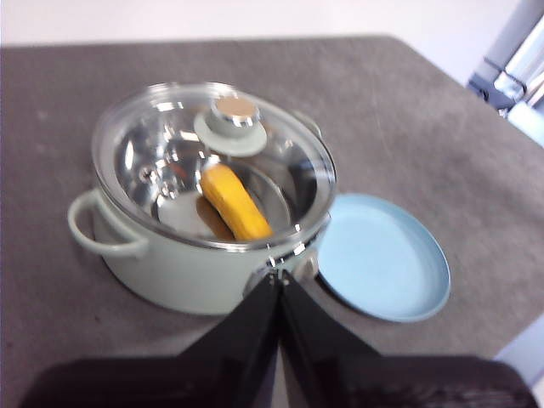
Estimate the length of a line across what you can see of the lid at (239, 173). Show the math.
Actual span ~ 23.8 cm
Endpoints: (96, 129), (331, 202)
Apparent span = sqrt((331 - 96)**2 + (202 - 129)**2) = 246 px
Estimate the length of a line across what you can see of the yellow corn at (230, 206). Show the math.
Actual span ~ 3.9 cm
Endpoints: (220, 214), (248, 195)
Apparent span = sqrt((248 - 220)**2 + (214 - 195)**2) = 34 px
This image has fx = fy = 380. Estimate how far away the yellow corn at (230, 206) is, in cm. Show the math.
Depth = focal length * actual span / apparent span = 380 * 3.9 / 34 = 43.6 cm
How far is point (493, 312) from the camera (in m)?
0.52
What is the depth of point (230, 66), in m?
0.79
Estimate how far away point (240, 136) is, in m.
0.35
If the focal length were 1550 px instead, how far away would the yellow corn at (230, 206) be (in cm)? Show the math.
Depth = focal length * actual span / apparent span = 1550 * 3.9 / 34 = 177.8 cm
